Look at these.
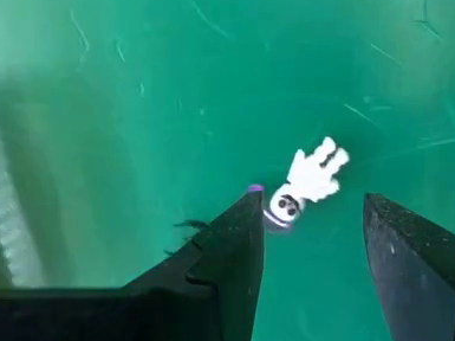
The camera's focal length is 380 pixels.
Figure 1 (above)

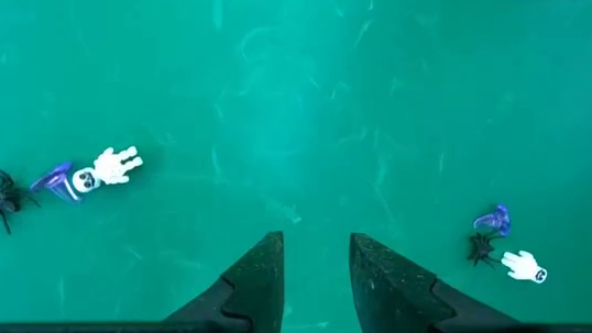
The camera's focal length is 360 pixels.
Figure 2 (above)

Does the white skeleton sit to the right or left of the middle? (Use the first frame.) right
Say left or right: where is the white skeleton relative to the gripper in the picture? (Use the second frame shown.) left
